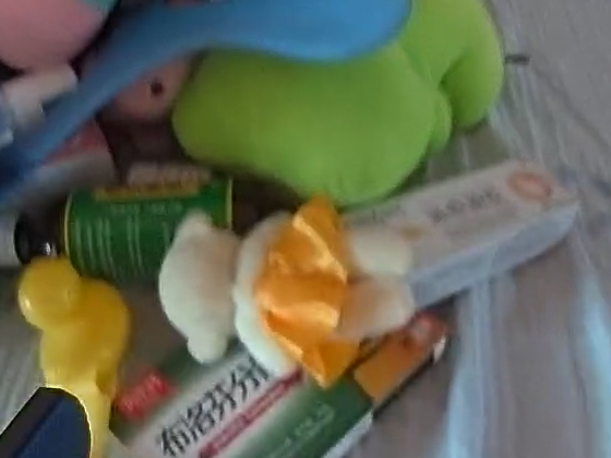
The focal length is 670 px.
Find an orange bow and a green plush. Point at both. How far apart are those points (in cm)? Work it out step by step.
Orange bow: at (303, 277), depth ≈ 24.8 cm
Green plush: at (346, 134), depth ≈ 28.6 cm
Offset in the image plane ≈ 5.8 cm
Depth offset = 28.6 - 24.8 = 3.8 cm
Total distance = √(offset in the image plane² + depth offset²) = √(5.8² + 3.8²) = 6.9 cm
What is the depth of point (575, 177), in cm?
39.1
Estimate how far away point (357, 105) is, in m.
0.29
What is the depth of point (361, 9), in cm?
23.9
